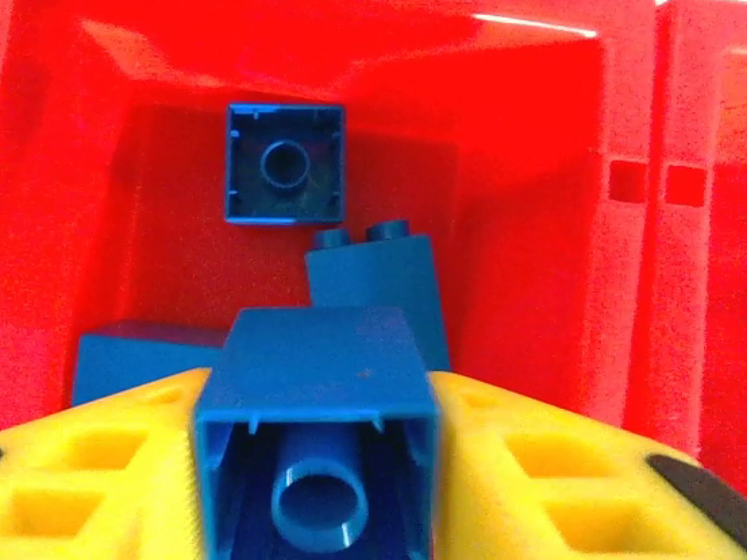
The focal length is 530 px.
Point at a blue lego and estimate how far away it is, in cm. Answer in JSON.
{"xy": [315, 412], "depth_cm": 6.5}
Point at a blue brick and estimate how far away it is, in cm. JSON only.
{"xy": [123, 356], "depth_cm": 12.7}
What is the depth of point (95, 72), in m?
0.120
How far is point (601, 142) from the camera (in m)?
0.091
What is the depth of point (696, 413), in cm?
8.7
